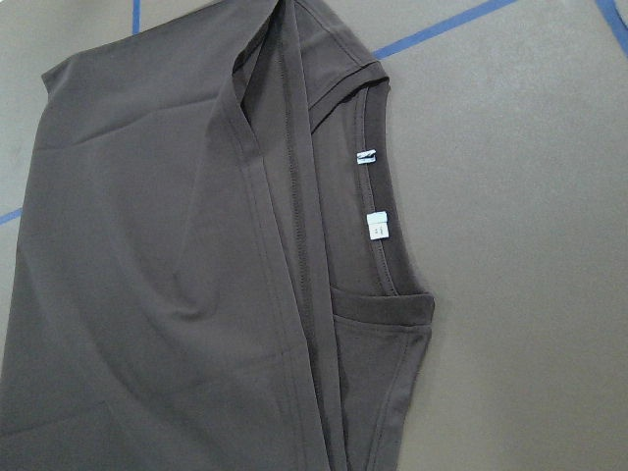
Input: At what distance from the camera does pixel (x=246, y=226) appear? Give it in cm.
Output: Maybe 34.7 cm.
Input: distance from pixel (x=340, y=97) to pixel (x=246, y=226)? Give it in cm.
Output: Straight line: 12.4 cm.
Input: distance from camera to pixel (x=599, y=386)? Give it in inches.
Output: 9.0 in, roughly.
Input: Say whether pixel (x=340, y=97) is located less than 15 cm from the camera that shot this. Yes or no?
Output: no
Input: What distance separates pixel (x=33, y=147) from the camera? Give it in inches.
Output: I'd say 19.9 in.
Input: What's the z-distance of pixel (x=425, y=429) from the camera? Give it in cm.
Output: It's about 25.3 cm away.
